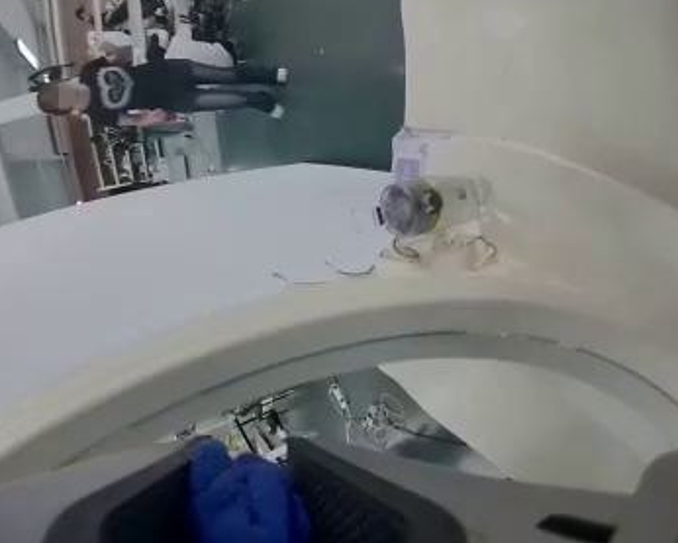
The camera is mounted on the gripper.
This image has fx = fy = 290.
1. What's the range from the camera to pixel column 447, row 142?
Roughly 44.2 cm.
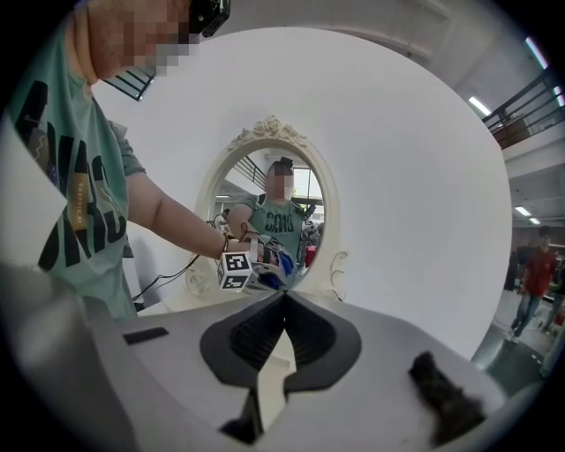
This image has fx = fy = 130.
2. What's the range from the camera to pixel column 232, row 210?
Roughly 50.4 cm.
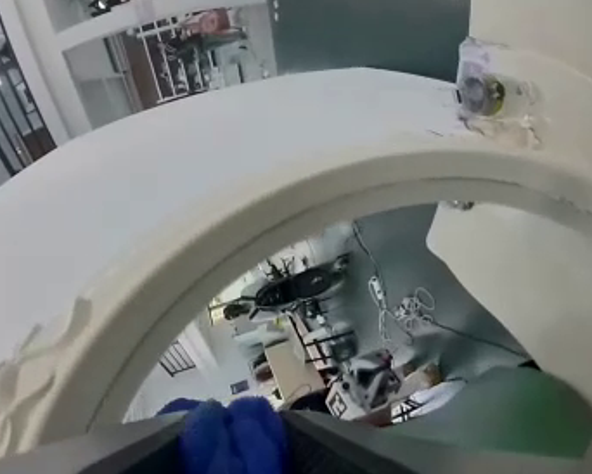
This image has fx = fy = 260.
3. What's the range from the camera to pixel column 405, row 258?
Roughly 216.9 cm.
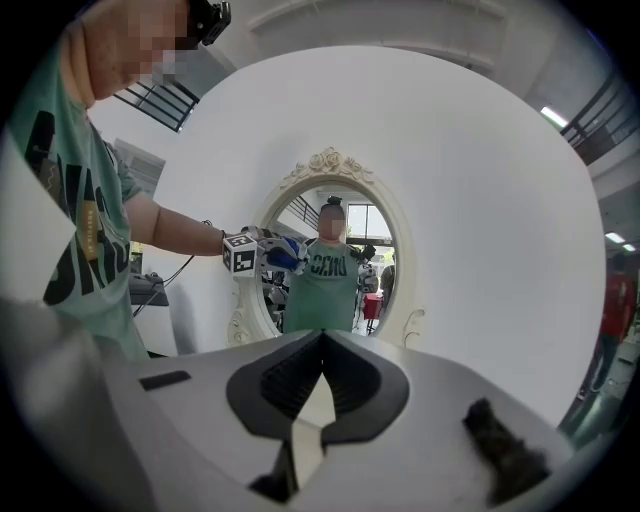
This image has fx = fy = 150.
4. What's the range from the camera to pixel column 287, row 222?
Roughly 50.9 cm.
